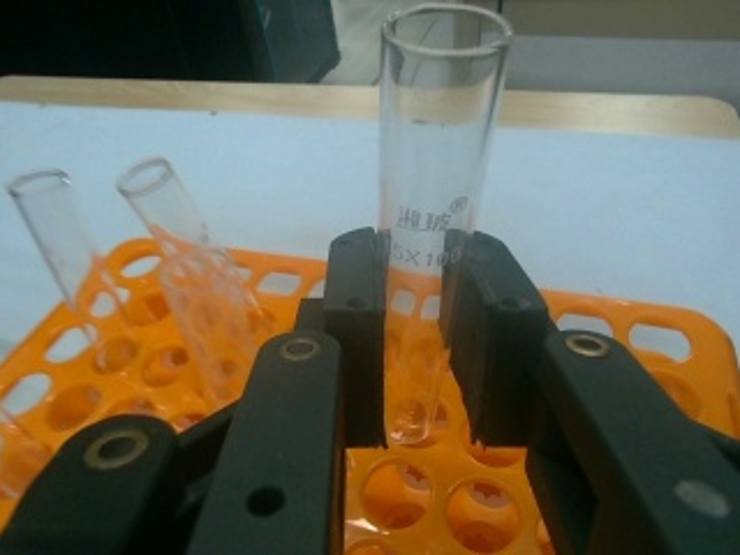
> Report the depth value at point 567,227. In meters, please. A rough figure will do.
0.27 m
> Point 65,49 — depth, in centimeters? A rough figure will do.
117 cm
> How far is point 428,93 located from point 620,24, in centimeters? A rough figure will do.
159 cm
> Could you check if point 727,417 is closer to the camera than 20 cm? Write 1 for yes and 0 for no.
1
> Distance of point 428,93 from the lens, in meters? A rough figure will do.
0.06 m
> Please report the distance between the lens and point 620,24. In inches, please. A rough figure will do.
53 in
